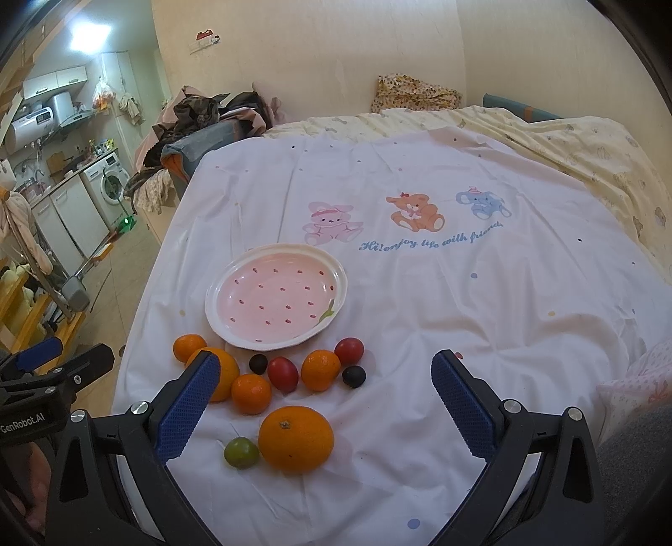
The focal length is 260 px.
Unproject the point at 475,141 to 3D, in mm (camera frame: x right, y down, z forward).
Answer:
(505, -465, 680)

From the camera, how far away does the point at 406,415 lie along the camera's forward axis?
203 millimetres

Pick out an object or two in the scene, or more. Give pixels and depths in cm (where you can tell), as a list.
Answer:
- green tomato [240, 452]: 18.3 cm
- white sheet [441, 294]: 32.0 cm
- yellow quilt [588, 160]
- pink strawberry-pattern plate [219, 311]: 33.7 cm

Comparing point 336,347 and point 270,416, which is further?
point 336,347

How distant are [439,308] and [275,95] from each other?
1.62 meters

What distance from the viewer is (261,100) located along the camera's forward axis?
1.19 meters

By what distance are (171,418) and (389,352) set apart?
0.24m

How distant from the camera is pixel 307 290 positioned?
377 mm

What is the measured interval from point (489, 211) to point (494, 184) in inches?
6.59

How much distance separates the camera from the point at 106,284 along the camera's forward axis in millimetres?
1393

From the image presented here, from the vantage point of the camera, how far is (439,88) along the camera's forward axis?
1.29m

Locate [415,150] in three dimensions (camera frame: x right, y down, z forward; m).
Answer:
(0.285, -0.411, 0.721)

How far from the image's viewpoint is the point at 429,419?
197 millimetres

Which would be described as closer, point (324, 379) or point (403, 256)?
point (324, 379)

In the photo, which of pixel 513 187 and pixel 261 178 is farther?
pixel 261 178

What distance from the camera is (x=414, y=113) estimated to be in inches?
42.05

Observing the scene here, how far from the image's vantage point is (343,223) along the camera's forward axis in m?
0.48

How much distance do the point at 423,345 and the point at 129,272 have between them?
1884mm
